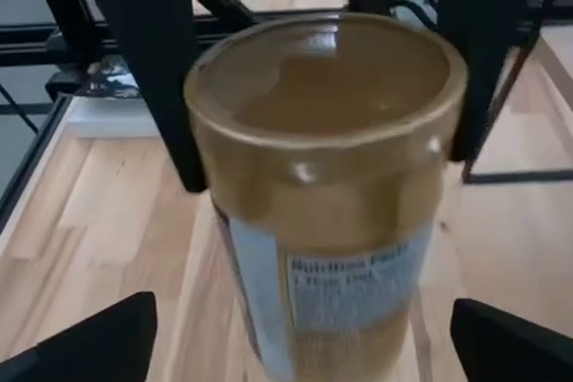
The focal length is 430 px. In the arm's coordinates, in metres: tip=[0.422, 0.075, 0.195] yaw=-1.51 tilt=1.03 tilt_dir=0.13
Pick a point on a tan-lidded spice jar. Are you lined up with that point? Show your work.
Tan-lidded spice jar: pixel (324, 198)
Spot straight below the gripper: (308, 315)
Gap right in the image ≈ 0.005 m
Gap up in the image ≈ 0.002 m
Image right, in the arm's axes = (cos(yaw), sin(yaw)) = (cos(-1.51), sin(-1.51)) = (0.061, -0.998)
Image up, in the arm's axes = (-sin(yaw), cos(yaw)) = (0.998, 0.061)
Move = gap right × image right + gap up × image up = 0.005 × (0.061, -0.998) + 0.002 × (0.998, 0.061) = (0.002, -0.005) m
New position = tip + move = (0.422, 0.075) + (0.002, -0.005) = (0.424, 0.070) m
Distance to move = √(0.002² + (-0.005)²) = 0.005 m
Lined up (within 0.02 m)? 0.005 < 0.02, so yes
